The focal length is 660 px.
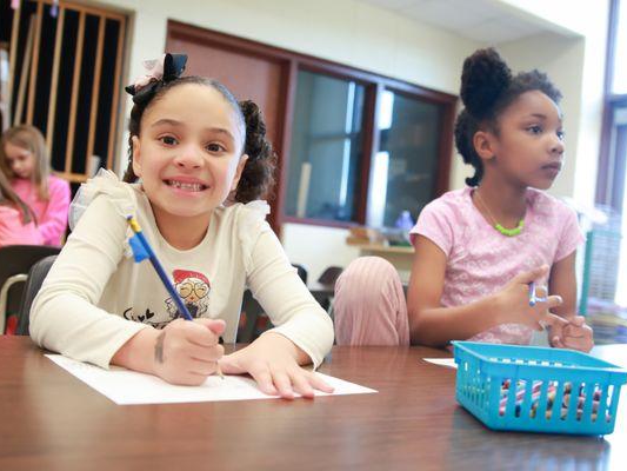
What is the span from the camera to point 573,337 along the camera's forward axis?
124 cm

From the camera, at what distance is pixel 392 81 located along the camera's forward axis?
5240 mm

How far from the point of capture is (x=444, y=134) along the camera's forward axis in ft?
18.6

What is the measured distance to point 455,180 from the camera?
5.65 metres

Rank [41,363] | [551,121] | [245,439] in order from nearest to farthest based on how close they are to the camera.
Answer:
[245,439] → [41,363] → [551,121]

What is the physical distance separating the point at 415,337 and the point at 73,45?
358cm

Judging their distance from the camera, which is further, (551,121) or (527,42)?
(527,42)

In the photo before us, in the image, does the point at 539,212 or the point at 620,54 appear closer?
the point at 539,212

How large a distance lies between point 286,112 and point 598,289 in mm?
2429

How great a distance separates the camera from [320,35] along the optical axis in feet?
15.8

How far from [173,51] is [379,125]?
1.72m

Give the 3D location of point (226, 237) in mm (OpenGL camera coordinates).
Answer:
(-162, -3, -1229)

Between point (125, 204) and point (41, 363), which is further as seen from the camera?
point (125, 204)

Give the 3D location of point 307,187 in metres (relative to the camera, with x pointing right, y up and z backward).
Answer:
(-0.05, 0.37, -5.09)

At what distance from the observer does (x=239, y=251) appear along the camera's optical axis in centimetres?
123

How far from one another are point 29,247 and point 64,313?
4.34 ft

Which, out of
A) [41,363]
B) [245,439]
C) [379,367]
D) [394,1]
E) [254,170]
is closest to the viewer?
[245,439]

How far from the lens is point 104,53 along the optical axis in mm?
4251

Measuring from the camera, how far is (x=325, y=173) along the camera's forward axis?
5.20 meters

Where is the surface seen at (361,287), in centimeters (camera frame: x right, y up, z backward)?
(10, -11, -134)

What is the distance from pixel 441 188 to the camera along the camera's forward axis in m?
5.69

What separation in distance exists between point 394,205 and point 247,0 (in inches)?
79.9

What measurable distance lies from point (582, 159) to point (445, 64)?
1.38 m
